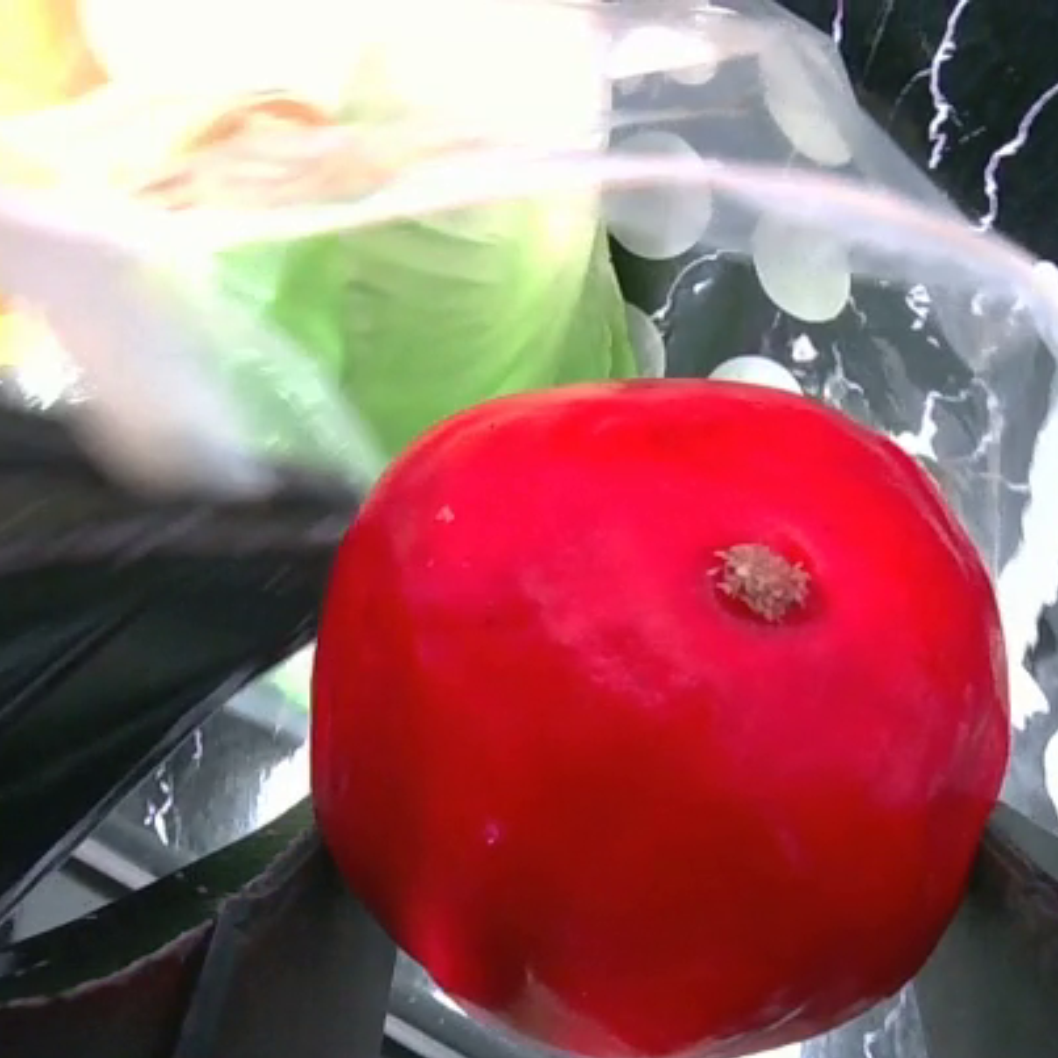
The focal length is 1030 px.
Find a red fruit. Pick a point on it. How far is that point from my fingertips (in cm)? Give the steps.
Where the fingertips would meet: pixel (651, 775), depth ≈ 14.9 cm
Red fruit: pixel (655, 710), depth ≈ 8.2 cm
Ahead = object depth - fingertip depth = 8.2 - 14.9 = -6.7 cm
Right of the fingertips ≈ 0.1 cm
Down from the fingertips ≈ -1.4 cm
Straight-line distance = sqrt(ahead^2 + right^2 + down^2) = sqrt((-6.7)^2 + 0.1^2 + (-1.4)^2) = 6.8 cm
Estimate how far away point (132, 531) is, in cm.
10.5
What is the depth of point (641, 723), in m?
0.082
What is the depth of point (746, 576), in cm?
8.6
